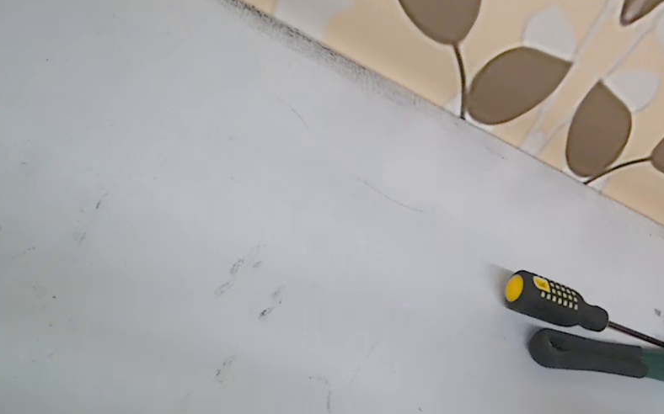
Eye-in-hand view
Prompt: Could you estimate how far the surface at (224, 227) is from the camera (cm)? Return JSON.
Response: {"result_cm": 34.0}

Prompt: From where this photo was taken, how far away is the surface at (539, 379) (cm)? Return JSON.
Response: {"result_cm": 35.2}

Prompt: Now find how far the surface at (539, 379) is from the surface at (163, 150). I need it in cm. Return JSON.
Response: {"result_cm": 27.1}

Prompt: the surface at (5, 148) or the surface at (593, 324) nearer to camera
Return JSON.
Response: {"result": "surface at (5, 148)"}

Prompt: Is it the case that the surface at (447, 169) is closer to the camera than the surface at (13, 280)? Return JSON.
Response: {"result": false}

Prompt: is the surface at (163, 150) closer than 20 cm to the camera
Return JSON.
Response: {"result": false}

